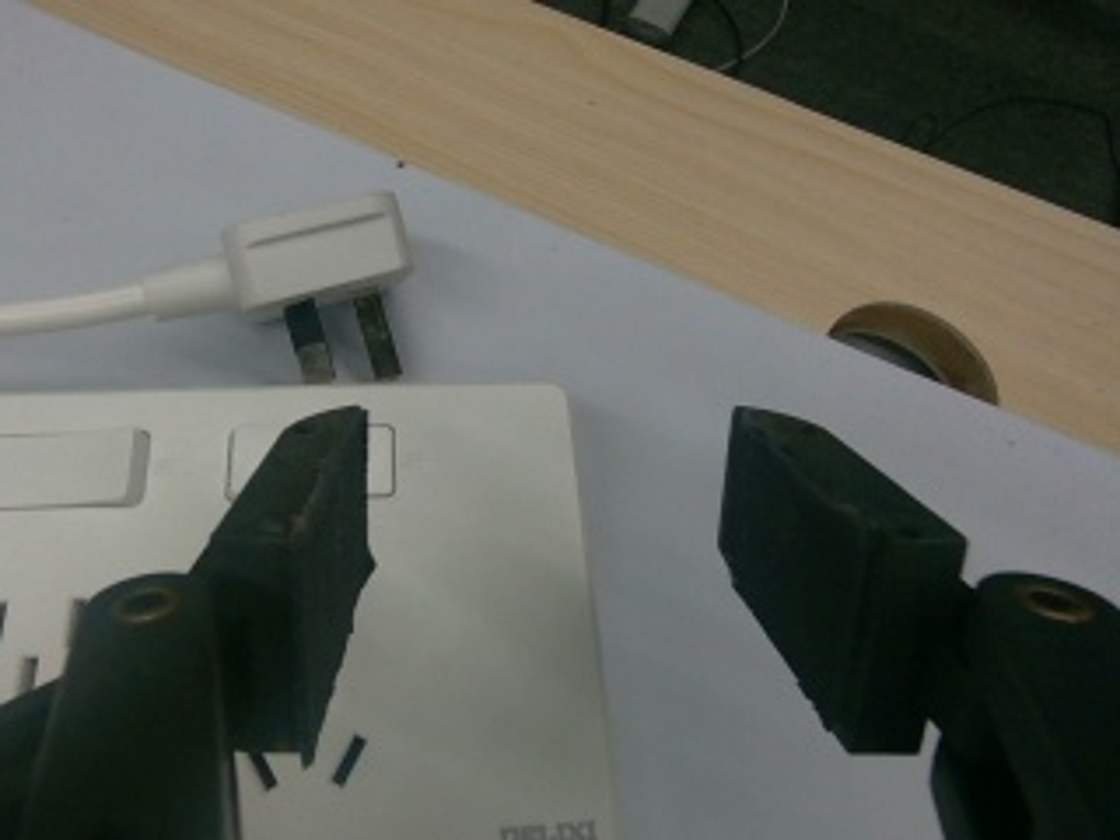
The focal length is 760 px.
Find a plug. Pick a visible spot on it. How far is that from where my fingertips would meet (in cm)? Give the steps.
Where the fingertips would meet: at (538, 463), depth ~ 11.2 cm
Plug: at (316, 257), depth ~ 14.6 cm
Ahead = object depth - fingertip depth = 14.6 - 11.2 = 3.4 cm
Right of the fingertips ~ -4.0 cm
Down from the fingertips ~ -3.8 cm
Straight-line distance = sqrt(ahead**2 + right**2 + down**2) = sqrt(3.4**2 + (-4.0)**2 + (-3.8)**2) = 6.5 cm
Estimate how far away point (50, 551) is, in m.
0.129
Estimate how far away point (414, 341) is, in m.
0.177
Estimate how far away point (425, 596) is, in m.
0.129
